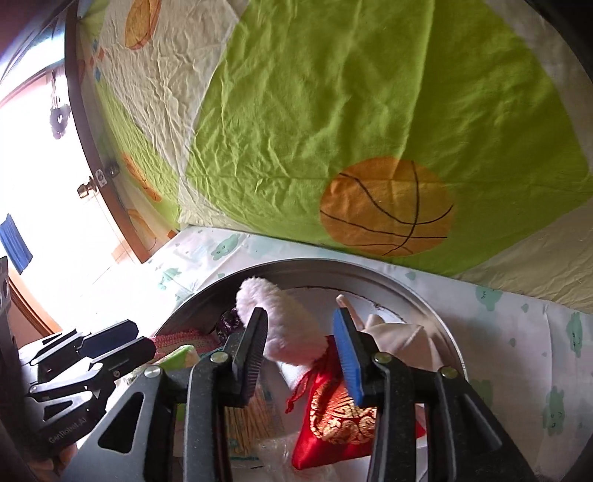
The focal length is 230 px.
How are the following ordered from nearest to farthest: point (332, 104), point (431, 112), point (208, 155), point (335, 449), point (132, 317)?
1. point (335, 449)
2. point (431, 112)
3. point (332, 104)
4. point (208, 155)
5. point (132, 317)

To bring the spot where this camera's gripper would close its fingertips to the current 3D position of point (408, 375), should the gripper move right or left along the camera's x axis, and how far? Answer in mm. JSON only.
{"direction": "right", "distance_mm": 37}

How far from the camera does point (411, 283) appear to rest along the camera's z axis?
10.07 inches

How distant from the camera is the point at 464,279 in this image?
0.781 feet

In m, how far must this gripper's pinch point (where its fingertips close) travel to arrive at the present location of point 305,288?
0.129

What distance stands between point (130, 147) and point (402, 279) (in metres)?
0.577

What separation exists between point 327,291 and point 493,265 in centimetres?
21.4

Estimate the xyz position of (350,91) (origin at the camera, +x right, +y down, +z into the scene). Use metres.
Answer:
(0.041, -0.130, 0.144)

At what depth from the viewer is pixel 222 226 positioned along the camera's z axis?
420 millimetres

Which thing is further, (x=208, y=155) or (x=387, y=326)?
(x=208, y=155)

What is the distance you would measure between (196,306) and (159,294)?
0.549 ft

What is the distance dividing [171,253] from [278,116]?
36.4cm

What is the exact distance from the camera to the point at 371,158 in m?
0.179

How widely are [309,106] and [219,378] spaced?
203 mm

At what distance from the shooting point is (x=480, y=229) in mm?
177

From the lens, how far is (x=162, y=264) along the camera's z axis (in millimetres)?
397

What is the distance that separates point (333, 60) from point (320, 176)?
11.6 centimetres

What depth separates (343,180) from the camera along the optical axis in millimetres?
209

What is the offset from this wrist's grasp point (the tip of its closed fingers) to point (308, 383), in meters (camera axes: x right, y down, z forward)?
(0.007, 0.065, 0.031)

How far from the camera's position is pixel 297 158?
214 mm

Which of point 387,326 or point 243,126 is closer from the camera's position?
point 387,326

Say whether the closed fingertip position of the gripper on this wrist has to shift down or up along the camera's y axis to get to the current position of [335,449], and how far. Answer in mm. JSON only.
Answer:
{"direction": "down", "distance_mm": 80}

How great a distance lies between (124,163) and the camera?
17.87 inches

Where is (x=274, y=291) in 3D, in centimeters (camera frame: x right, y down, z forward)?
(-1.8, 2.6, 16.2)

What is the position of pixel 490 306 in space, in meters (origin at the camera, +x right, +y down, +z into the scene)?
(0.231, 0.062, 0.198)

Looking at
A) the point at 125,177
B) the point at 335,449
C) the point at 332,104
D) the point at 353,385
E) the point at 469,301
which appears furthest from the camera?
the point at 125,177

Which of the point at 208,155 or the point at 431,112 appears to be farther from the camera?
the point at 208,155
